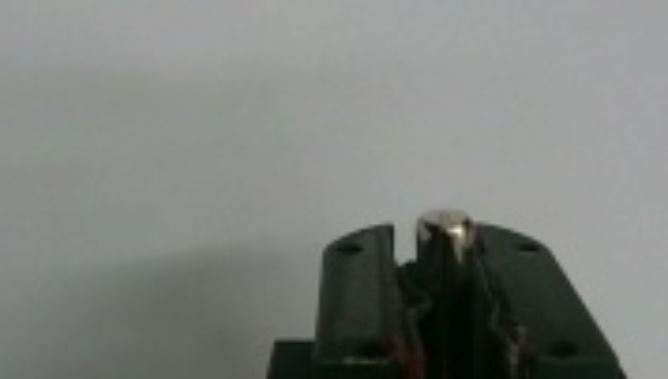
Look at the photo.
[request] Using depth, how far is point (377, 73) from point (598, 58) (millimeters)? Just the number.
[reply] 58
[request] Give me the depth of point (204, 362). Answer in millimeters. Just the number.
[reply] 125
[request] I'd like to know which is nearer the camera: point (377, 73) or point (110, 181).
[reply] point (110, 181)
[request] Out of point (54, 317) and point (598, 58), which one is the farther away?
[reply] point (598, 58)
